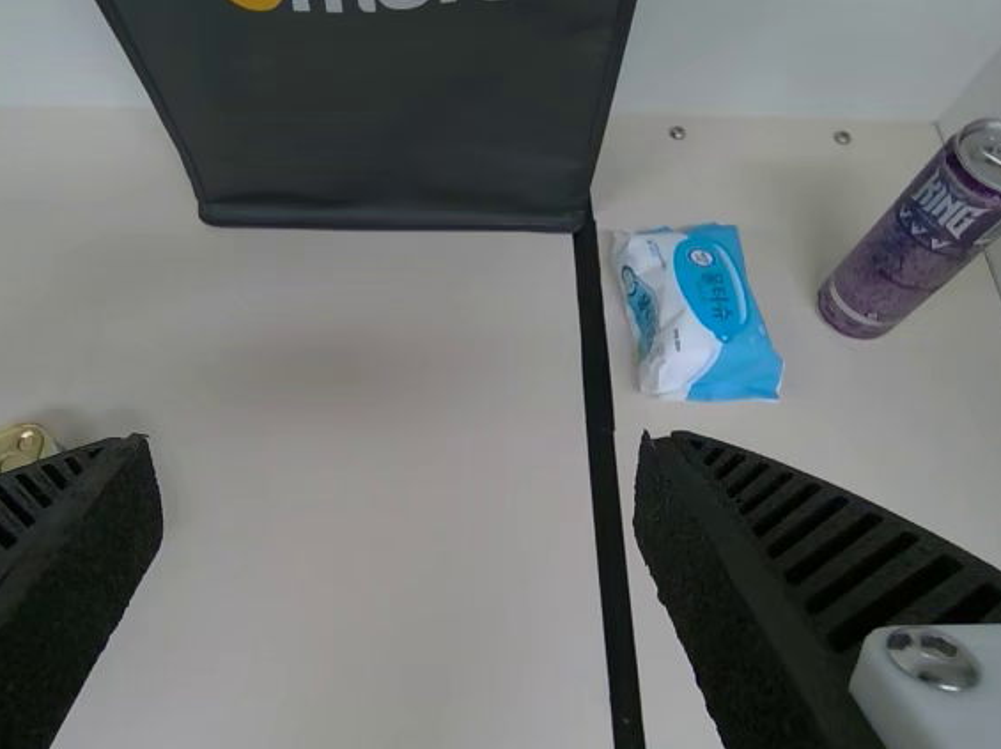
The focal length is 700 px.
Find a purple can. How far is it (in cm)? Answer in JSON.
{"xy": [916, 241], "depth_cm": 41.3}
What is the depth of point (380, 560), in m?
0.43
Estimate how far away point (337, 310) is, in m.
0.51
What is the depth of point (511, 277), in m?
0.52
